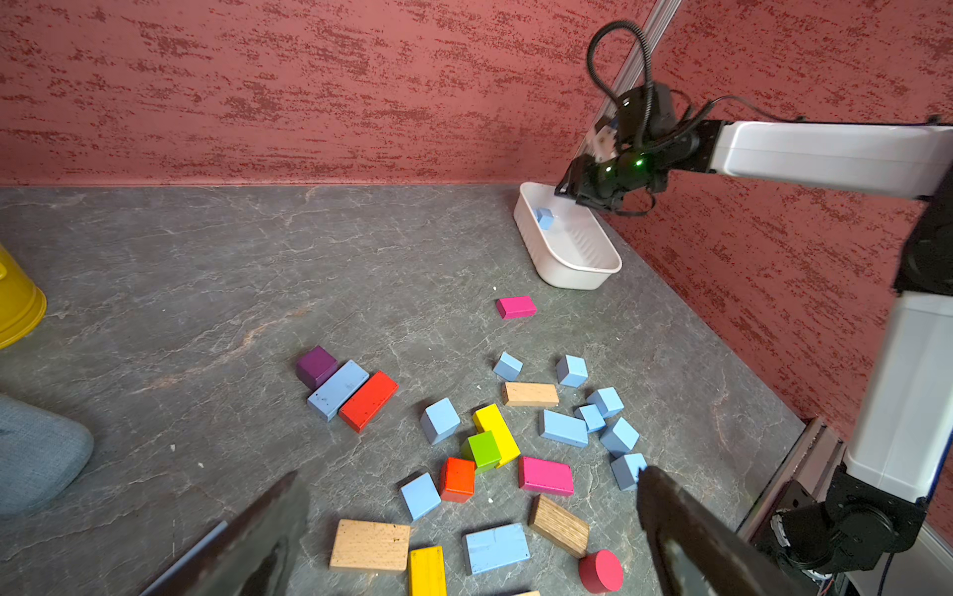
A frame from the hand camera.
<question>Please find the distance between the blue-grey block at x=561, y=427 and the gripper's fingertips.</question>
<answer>14 inches</answer>
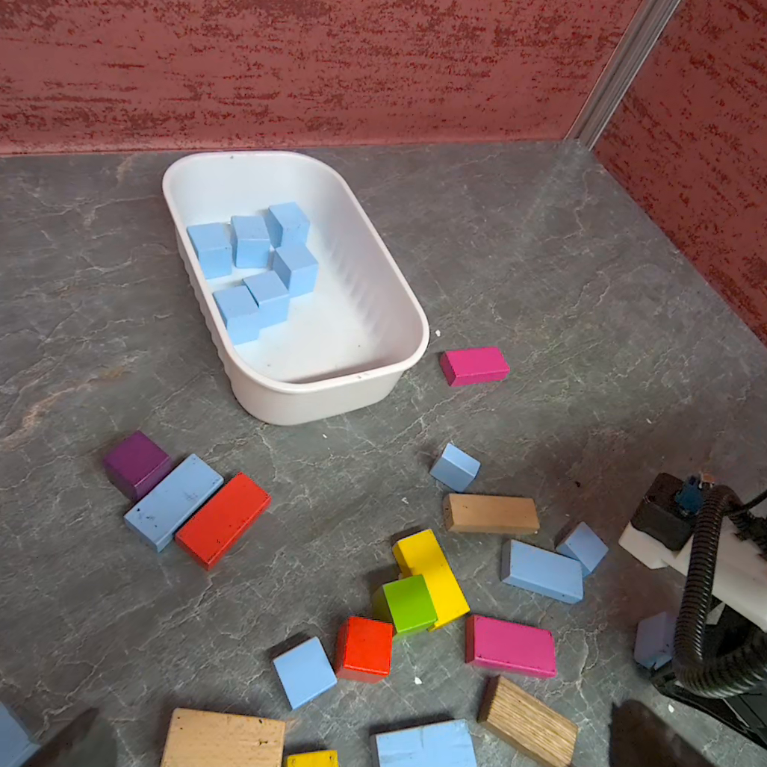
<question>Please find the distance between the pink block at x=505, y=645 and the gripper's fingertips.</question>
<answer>11 inches</answer>
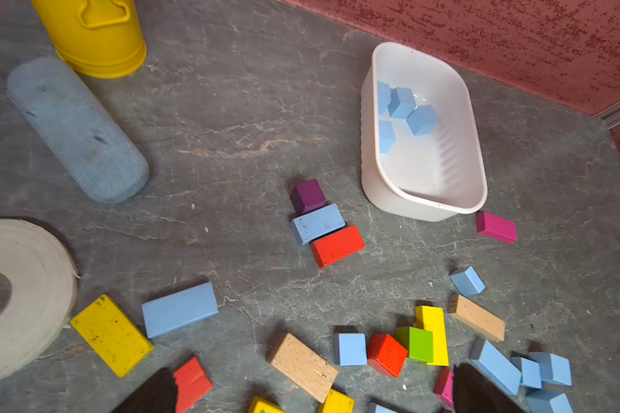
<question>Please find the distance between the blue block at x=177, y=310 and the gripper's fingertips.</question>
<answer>8 inches</answer>
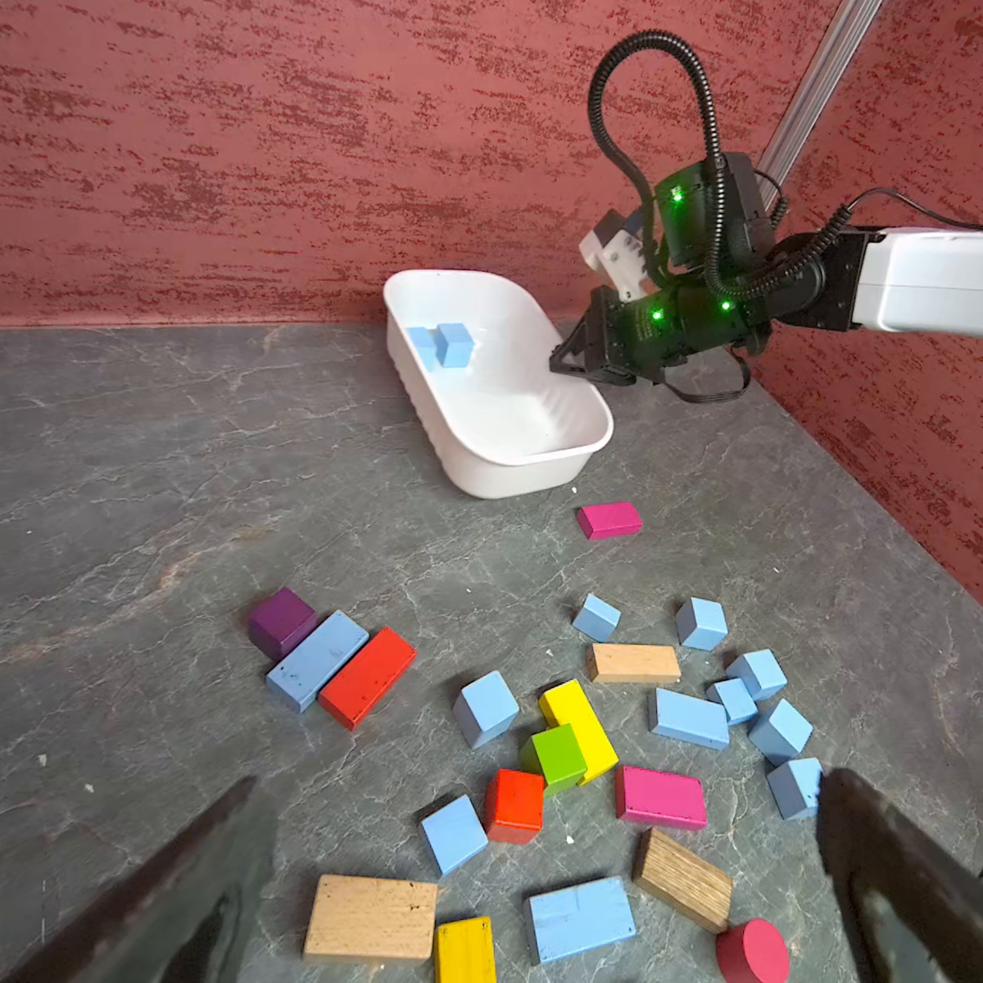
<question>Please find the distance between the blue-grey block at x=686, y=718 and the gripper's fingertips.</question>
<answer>14 inches</answer>
